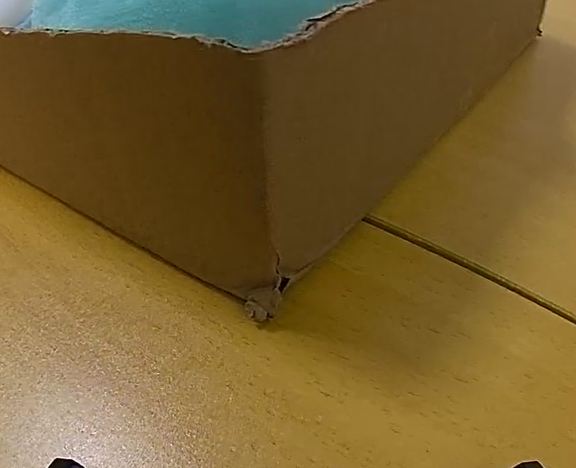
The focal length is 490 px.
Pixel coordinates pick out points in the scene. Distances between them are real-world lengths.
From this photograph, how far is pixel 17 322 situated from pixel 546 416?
0.545 feet

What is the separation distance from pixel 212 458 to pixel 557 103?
10.17 inches

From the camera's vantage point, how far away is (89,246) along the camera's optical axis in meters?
0.166

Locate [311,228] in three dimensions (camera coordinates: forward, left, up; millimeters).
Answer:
(133, -6, 1)

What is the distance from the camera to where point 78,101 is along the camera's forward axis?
124 mm

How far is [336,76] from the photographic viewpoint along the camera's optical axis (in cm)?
10.9

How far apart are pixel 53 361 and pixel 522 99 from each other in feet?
0.847

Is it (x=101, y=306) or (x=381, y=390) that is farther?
(x=101, y=306)

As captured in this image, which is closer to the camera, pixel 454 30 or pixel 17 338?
pixel 17 338

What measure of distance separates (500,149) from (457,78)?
0.133ft

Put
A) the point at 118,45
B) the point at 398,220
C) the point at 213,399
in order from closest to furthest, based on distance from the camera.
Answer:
the point at 118,45, the point at 213,399, the point at 398,220

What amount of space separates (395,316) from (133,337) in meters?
0.078

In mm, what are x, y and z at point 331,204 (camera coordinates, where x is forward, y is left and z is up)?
(137, -12, 9)

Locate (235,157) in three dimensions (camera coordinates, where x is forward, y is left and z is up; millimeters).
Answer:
(104, 11, 17)

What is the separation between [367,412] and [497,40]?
0.652 feet

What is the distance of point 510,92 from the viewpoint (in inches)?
9.92

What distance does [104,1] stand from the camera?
0.115 meters

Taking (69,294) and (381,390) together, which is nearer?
(381,390)

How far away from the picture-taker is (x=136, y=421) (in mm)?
118

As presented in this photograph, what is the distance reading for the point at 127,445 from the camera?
113mm

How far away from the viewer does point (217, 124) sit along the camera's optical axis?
0.100 meters

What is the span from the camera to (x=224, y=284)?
14.4 centimetres

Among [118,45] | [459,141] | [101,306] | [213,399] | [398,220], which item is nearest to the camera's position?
[118,45]
